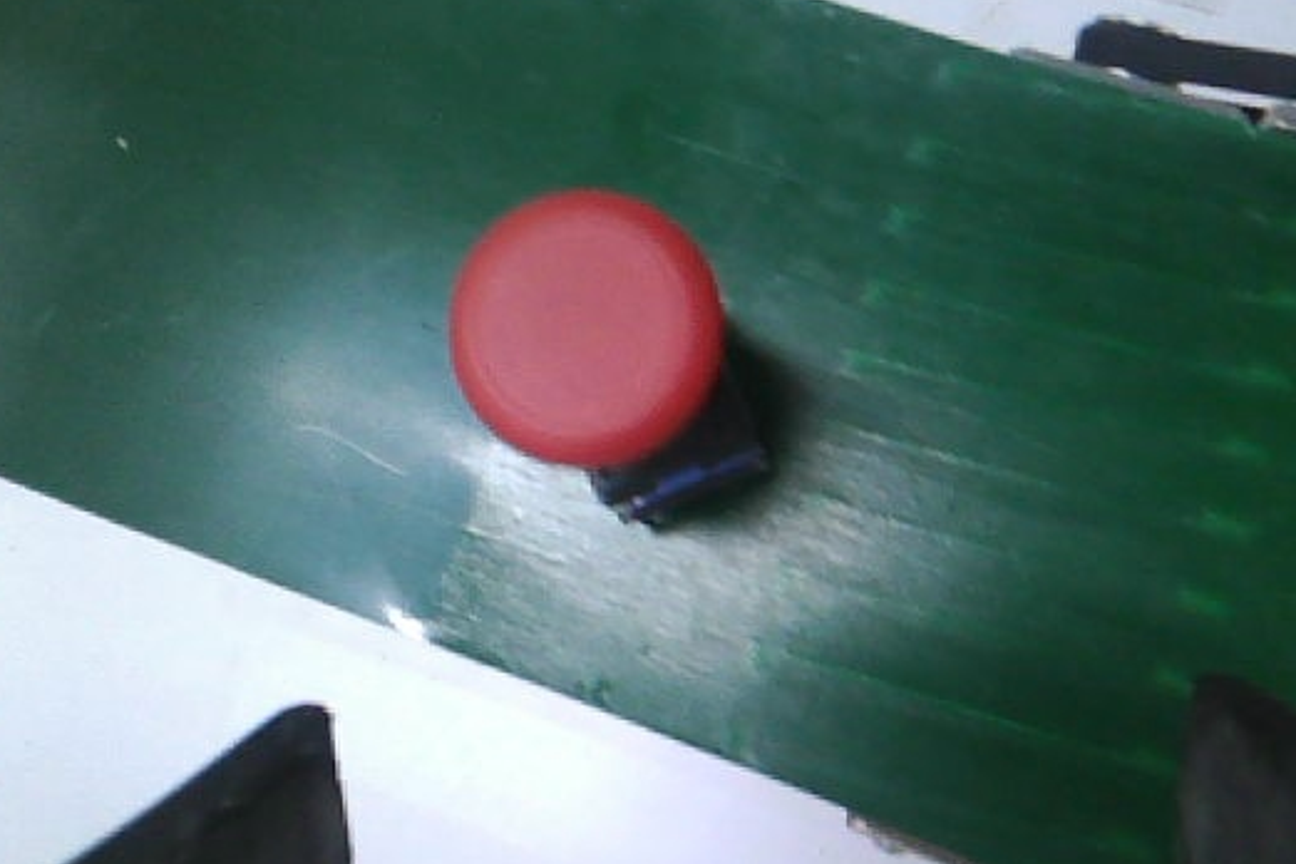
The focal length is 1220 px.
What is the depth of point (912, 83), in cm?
24.1
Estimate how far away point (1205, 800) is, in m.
0.109
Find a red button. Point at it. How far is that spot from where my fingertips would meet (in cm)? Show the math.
Where the fingertips would meet: pixel (782, 788), depth ≈ 11.7 cm
Red button: pixel (587, 306), depth ≈ 15.7 cm
Forward = object depth − fingertip depth = 15.7 − 11.7 = 4.0 cm
Right of the fingertips ≈ -2.4 cm
Down from the fingertips ≈ -5.1 cm
Distance = √(forward² + right² + down²) = √(4.0² + (-2.4)² + (-5.1)²) = 6.9 cm
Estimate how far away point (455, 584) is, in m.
0.237
